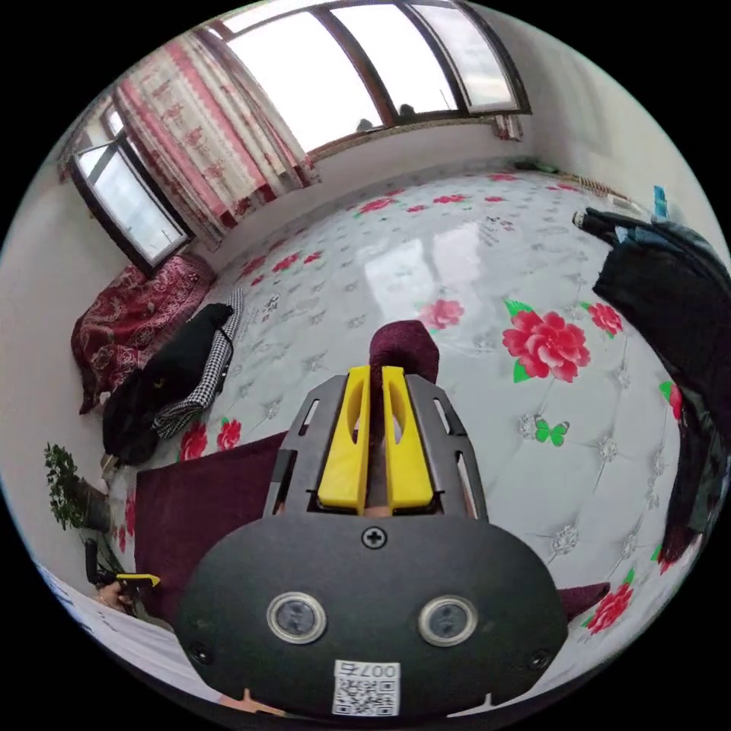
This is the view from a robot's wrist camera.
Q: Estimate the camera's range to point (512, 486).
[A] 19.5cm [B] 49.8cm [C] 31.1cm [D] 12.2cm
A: [A]
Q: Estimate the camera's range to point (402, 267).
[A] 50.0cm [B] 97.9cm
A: [A]
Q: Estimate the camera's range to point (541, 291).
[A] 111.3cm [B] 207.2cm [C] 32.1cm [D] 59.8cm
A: [C]
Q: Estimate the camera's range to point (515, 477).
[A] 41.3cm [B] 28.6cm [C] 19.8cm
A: [C]
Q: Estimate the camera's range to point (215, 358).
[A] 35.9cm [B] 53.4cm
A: [B]
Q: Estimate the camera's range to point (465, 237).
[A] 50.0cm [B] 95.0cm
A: [A]
